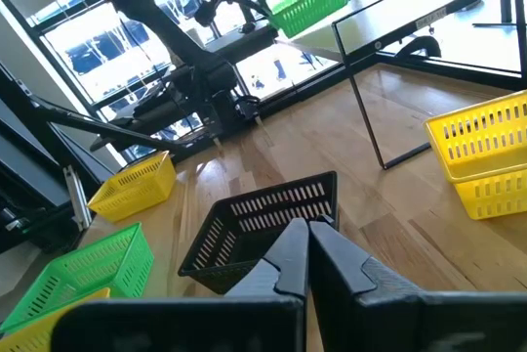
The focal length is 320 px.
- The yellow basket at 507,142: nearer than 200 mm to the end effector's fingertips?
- No
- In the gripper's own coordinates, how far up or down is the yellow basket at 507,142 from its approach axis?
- The TCP, moving up or down in the end effector's frame to center on the yellow basket at 507,142, needs to go 25 mm down.
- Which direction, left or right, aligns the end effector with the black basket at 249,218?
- Horizontally, the black basket at 249,218 is offset from the gripper to the left.
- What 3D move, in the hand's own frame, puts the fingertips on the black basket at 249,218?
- Using the gripper's own axes, the move from the fingertips to the black basket at 249,218 is 47 mm left, 126 mm down and 243 mm forward.
